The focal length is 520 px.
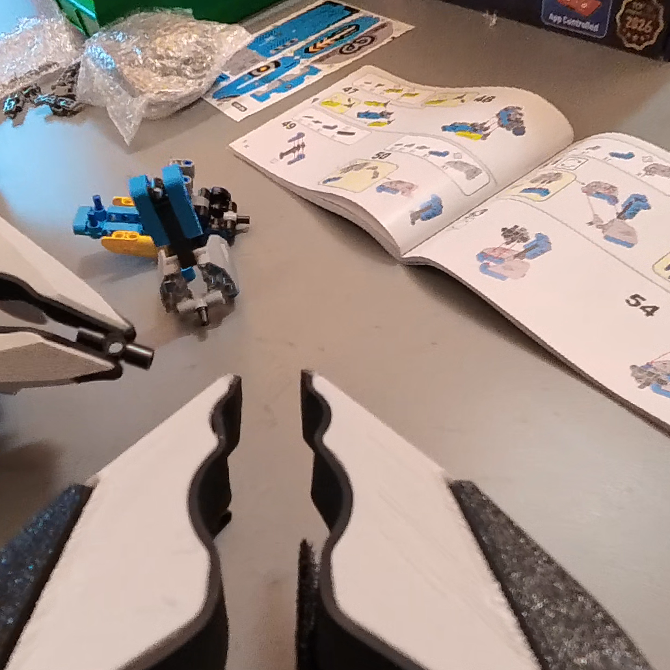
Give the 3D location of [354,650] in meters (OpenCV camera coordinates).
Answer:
(0.002, 0.042, 0.063)

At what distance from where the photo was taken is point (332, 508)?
0.099m

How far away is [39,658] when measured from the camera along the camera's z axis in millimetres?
55

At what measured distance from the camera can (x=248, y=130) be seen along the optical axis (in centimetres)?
42.0

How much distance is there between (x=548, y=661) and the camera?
0.062 metres

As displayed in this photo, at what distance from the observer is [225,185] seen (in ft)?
1.225

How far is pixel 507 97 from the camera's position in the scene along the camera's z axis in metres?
0.346

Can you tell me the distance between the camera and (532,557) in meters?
0.078

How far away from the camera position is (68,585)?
0.066m

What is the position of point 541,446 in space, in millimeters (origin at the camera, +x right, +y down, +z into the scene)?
(79, 46, 208)

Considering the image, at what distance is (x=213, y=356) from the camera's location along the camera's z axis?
26.5 centimetres

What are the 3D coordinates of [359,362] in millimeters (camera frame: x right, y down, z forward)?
(10, 16, 250)
